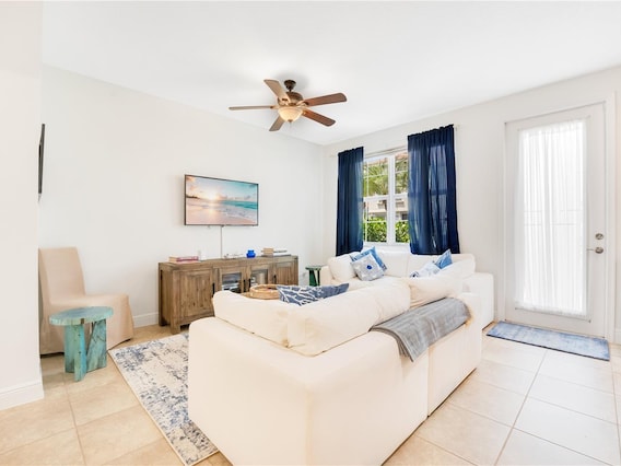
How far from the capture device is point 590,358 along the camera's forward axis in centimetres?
260

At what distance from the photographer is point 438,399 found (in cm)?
186

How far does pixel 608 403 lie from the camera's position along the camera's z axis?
192cm

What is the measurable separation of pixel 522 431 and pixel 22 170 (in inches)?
135

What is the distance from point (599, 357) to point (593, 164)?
1891 mm

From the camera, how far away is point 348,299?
1453 millimetres

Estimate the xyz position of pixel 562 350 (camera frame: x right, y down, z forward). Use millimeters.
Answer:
(2338, 1090, 2774)

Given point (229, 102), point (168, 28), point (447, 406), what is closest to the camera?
point (447, 406)

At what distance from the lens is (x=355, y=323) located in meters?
1.39

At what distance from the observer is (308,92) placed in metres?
3.49

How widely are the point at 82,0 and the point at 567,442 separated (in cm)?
409

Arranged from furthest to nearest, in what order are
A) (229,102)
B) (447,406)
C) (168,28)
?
(229,102) > (168,28) > (447,406)

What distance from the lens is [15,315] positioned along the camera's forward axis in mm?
1961

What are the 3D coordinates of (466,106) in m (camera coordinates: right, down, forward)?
(2.05, -1.66, 3.94)

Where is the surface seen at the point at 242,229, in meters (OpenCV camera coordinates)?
(-1.02, -0.06, 4.54)

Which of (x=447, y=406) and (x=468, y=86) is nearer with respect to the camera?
(x=447, y=406)

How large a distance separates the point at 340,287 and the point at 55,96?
136 inches

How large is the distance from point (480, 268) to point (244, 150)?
3679 mm

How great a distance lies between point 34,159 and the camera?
2.04 metres

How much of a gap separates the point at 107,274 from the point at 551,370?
4338 mm

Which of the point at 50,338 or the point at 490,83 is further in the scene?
the point at 490,83

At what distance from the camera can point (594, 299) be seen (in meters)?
3.10

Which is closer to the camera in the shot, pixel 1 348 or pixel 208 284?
pixel 1 348
